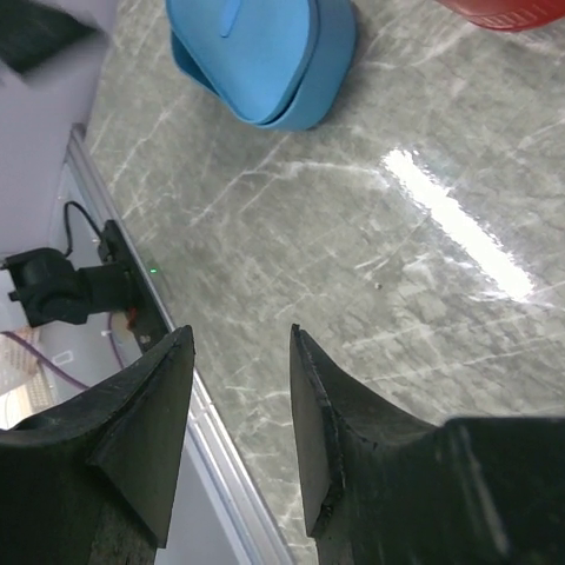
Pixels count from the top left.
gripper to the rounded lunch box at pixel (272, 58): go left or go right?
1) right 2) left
1
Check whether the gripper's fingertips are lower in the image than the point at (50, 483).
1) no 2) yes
1
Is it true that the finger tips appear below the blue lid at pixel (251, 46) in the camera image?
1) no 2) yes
2
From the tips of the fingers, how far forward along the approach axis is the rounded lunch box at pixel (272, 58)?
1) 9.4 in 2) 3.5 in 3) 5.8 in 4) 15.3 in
1
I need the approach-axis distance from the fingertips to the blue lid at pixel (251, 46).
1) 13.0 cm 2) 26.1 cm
2
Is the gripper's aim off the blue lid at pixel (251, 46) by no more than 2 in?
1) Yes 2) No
1
